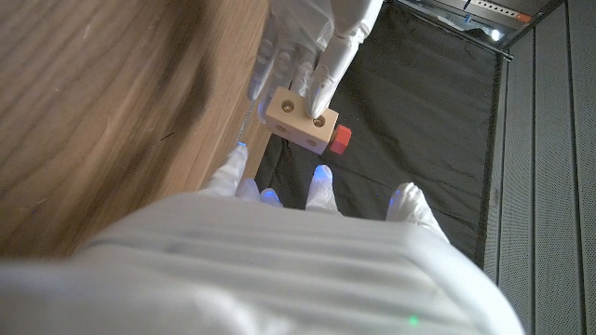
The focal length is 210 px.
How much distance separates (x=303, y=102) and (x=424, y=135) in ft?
2.525

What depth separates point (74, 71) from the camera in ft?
0.426

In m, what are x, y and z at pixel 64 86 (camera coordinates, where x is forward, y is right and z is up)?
(0.128, -0.147, 0.051)

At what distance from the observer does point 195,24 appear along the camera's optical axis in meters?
0.217

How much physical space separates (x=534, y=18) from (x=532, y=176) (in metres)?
1.228

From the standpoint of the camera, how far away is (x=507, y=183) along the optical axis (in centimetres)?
130.9

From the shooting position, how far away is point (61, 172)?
0.141 metres

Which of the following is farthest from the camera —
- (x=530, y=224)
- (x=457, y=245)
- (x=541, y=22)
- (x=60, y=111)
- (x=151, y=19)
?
(x=541, y=22)

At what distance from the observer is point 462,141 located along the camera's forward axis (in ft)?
2.626

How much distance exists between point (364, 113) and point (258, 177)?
45.9 centimetres

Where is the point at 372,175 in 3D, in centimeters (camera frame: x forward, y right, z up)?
(73.0, 24.7, -0.3)

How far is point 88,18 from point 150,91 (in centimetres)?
6.4

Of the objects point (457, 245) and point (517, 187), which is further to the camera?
point (517, 187)

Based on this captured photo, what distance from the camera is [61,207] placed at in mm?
147

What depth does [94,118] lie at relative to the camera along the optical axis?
0.150 m

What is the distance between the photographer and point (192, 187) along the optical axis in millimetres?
310

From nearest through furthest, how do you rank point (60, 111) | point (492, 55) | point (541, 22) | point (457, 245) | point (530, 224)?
point (60, 111), point (457, 245), point (492, 55), point (530, 224), point (541, 22)

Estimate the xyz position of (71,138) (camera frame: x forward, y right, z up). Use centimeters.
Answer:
(14.0, -15.6, 2.3)

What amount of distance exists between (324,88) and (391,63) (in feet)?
2.793

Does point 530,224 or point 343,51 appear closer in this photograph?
point 343,51

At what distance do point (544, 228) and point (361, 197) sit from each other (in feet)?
3.795

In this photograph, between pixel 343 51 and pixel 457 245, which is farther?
pixel 457 245

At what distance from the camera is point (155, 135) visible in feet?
0.693
